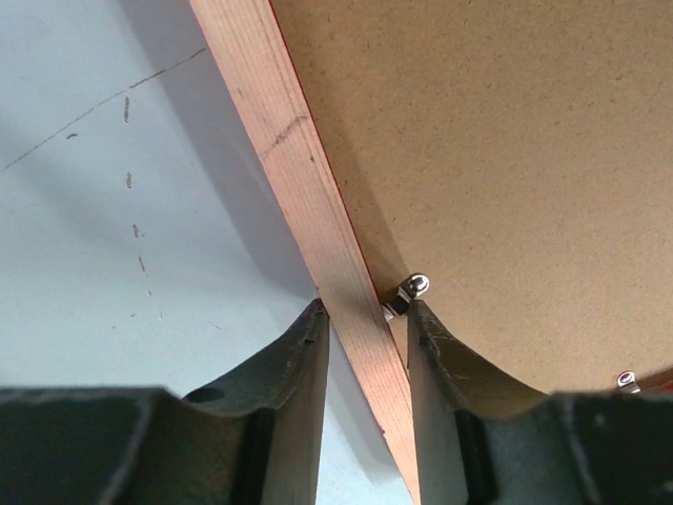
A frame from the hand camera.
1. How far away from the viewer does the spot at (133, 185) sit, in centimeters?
13.0 cm
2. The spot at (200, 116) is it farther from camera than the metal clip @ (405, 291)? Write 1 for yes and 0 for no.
0
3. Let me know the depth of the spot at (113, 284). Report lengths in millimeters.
144 mm
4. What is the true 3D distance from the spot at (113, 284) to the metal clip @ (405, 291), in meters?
0.092 m
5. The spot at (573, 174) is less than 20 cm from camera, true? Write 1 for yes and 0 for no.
1
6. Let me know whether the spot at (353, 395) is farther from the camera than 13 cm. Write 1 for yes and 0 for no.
1
